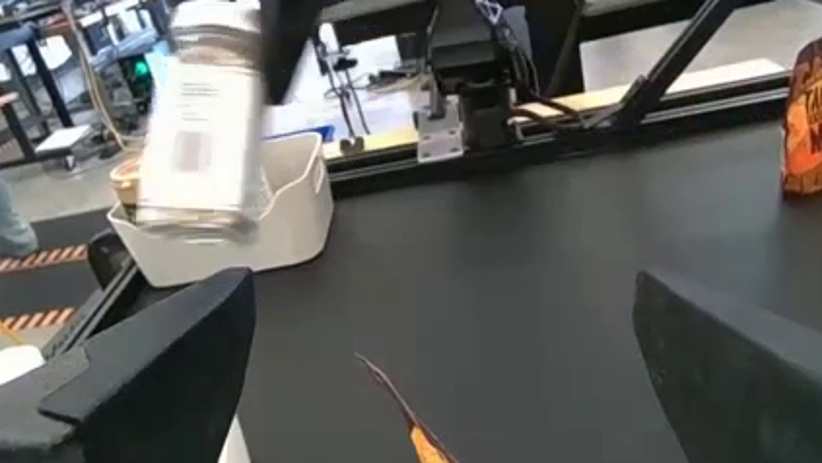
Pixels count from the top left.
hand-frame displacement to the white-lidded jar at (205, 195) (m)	left 0.084, down 0.030, forward 0.137
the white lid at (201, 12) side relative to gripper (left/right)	left
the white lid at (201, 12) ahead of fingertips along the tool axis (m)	0.193
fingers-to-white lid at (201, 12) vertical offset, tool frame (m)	up 0.036
